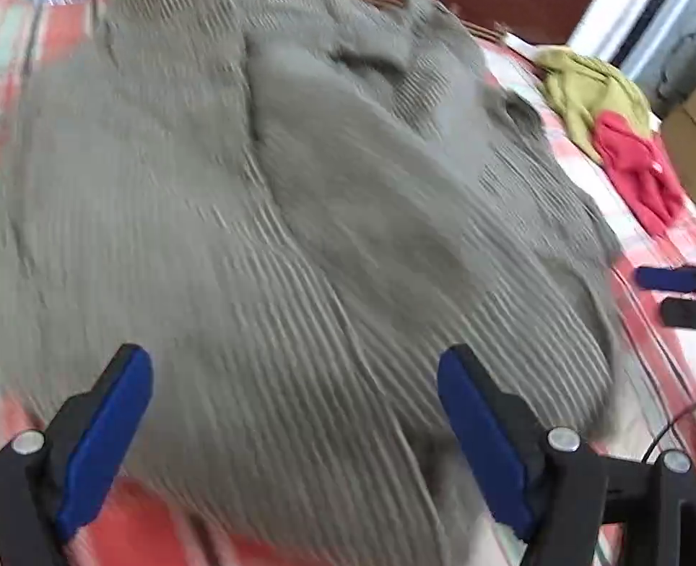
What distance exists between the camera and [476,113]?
1.052 feet

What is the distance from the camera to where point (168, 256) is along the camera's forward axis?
15.6 cm

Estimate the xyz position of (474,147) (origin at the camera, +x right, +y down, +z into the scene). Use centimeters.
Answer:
(9.1, -9.4, 29.5)

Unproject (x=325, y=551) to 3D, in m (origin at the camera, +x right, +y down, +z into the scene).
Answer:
(-0.005, 0.087, 0.125)

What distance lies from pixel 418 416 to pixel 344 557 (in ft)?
0.17

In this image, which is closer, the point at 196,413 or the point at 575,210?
the point at 196,413

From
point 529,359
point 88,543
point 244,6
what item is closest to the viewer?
point 88,543

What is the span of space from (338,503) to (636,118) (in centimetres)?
66.9

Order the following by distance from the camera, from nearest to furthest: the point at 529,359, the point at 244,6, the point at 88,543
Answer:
the point at 88,543, the point at 529,359, the point at 244,6

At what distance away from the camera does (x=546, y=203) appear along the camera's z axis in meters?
0.29

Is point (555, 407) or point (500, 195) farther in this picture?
point (500, 195)

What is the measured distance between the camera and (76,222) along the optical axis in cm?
15.4

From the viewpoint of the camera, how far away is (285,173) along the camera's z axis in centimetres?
19.1

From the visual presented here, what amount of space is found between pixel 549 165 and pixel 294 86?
0.22 meters

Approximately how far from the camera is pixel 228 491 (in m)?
0.13

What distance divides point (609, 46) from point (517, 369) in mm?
977

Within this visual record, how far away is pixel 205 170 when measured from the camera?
18.8 centimetres

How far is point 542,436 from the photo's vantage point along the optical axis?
7.7 centimetres

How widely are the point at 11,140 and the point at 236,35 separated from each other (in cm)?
13.7

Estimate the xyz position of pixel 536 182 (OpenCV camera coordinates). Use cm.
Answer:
(14.0, -7.1, 30.1)

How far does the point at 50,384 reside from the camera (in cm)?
12.6

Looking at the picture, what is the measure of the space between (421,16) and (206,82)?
0.24 meters

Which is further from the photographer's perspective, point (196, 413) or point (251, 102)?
point (251, 102)
